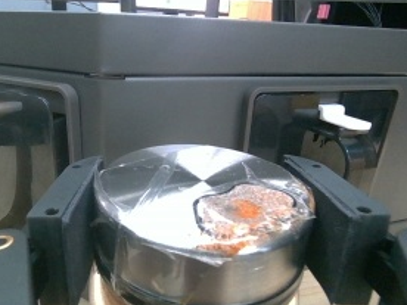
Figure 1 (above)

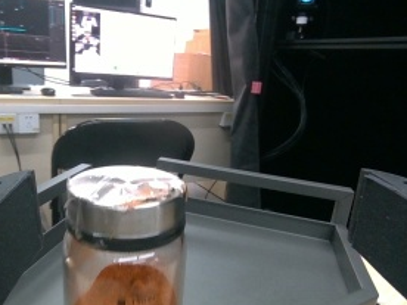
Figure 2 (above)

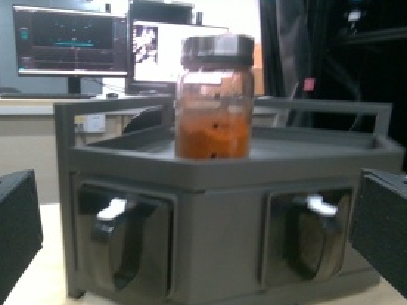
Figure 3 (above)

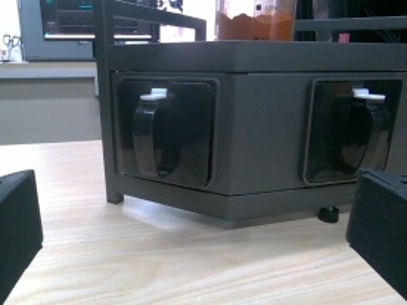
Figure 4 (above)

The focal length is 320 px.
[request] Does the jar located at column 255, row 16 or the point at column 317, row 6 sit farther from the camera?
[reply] point at column 317, row 6
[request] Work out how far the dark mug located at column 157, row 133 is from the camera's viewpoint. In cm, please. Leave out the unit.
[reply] 21.8
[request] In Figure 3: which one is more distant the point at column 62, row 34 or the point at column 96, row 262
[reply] point at column 62, row 34
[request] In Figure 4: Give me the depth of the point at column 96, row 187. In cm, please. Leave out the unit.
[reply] 33.3
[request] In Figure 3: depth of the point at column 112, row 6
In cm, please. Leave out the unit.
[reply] 358.1
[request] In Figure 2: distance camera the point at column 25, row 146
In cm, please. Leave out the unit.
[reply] 132.8
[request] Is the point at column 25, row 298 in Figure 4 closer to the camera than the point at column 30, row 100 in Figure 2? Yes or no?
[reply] Yes
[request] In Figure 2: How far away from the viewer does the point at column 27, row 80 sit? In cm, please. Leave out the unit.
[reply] 171.1
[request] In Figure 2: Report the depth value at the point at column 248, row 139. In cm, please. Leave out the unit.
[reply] 159.6
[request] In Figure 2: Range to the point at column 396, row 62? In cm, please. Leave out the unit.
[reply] 127.1
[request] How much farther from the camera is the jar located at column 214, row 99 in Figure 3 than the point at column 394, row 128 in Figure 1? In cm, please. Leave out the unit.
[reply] 4.3
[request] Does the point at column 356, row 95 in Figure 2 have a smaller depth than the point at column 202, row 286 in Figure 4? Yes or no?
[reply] No
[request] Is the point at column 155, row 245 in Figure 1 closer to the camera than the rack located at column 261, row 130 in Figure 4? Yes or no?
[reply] Yes
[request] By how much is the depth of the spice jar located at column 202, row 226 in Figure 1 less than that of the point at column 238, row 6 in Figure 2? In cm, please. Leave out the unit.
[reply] 141.6
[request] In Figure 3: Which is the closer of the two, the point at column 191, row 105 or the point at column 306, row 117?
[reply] point at column 191, row 105
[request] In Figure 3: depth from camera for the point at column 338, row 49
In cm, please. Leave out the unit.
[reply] 160.0
